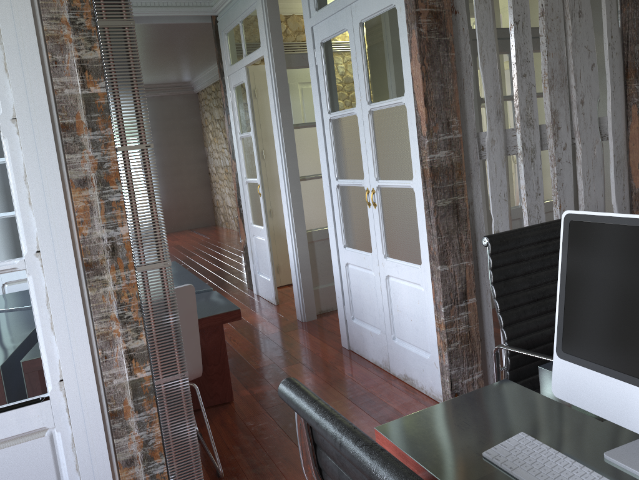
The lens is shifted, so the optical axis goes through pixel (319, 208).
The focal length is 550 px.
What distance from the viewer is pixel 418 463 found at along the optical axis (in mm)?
1173

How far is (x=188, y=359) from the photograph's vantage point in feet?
7.80

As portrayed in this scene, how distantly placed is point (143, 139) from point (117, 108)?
124 millimetres

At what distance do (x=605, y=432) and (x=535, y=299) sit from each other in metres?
0.88

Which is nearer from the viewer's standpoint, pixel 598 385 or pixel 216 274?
pixel 598 385

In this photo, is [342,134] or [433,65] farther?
[342,134]

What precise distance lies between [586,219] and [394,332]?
2217mm

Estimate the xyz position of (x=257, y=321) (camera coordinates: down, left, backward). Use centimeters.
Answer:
(96, 53, -472)

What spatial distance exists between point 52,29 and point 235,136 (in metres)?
3.70

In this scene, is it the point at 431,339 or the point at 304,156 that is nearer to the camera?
the point at 431,339

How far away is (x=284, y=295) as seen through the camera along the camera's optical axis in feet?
17.9

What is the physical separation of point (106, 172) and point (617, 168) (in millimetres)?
2395

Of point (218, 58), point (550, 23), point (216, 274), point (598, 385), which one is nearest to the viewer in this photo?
point (598, 385)

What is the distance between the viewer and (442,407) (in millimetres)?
1396

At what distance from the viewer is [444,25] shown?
2222 mm

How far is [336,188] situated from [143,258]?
1.95 meters

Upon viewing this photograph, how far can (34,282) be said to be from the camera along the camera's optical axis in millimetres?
1744

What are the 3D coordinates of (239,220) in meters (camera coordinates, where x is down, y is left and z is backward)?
(0.12, 0.85, -5.83)

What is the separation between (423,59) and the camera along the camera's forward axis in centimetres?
219

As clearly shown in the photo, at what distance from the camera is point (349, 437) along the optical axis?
0.76m

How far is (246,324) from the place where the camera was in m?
4.67

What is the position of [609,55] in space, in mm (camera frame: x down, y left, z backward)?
(-748, -1421, -2704)

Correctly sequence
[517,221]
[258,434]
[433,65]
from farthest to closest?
[517,221] > [258,434] > [433,65]
